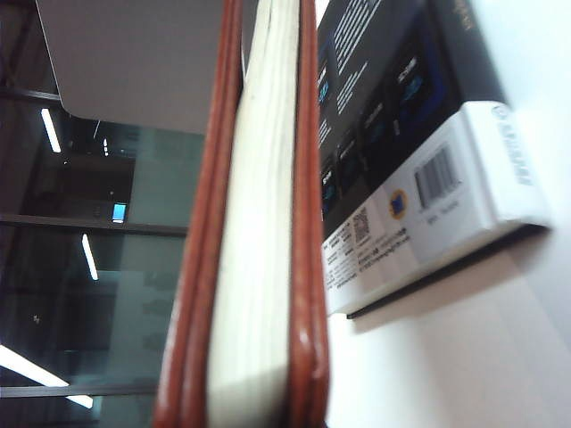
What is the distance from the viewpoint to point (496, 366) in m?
0.166

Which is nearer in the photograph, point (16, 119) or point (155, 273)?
point (155, 273)

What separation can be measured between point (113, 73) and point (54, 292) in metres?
2.634

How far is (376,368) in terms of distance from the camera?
10.11 inches

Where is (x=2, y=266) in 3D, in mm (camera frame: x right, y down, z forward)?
(-2011, 373, 2836)

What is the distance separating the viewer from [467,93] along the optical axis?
169 mm

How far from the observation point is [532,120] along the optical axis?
6.37 inches

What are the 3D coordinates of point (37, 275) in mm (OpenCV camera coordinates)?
(-1777, 443, 2857)

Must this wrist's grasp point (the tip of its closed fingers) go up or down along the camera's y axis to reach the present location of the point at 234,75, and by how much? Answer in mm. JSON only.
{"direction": "up", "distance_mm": 67}

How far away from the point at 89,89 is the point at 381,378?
2.374 ft

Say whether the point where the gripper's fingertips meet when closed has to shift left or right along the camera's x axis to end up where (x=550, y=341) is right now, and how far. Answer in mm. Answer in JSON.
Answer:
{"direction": "right", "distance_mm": 101}

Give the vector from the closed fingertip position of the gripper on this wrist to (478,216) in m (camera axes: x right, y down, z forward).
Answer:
(0.079, -0.036, 0.057)

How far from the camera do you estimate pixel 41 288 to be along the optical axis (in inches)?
111.57

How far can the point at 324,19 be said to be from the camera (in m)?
0.344

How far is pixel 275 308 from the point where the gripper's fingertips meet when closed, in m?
0.044

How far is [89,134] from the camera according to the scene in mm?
3361

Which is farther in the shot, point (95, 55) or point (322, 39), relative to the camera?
point (95, 55)

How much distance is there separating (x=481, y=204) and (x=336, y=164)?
144 millimetres

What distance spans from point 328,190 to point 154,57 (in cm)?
52.5

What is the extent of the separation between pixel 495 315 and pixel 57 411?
2.990 metres

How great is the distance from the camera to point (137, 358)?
2.736 meters

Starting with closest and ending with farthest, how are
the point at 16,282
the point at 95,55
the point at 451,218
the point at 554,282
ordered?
the point at 554,282, the point at 451,218, the point at 95,55, the point at 16,282

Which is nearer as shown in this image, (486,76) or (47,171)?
(486,76)

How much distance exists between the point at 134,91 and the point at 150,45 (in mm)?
116

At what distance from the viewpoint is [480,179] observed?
0.154 meters

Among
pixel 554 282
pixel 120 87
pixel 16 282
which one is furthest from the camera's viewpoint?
pixel 16 282

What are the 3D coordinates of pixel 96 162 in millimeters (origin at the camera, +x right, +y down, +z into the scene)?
(-1559, -403, 3281)
